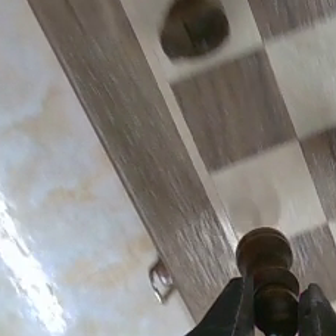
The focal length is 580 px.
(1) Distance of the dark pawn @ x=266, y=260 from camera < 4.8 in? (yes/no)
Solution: No.
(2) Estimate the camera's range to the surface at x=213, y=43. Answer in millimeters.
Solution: 135 mm.
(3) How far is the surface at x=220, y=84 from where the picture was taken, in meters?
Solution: 0.173 m.
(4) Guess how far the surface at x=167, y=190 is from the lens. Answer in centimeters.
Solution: 18.5 cm.
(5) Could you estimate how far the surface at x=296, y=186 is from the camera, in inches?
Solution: 7.2 in.
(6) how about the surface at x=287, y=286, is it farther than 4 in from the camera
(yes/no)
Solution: Yes.
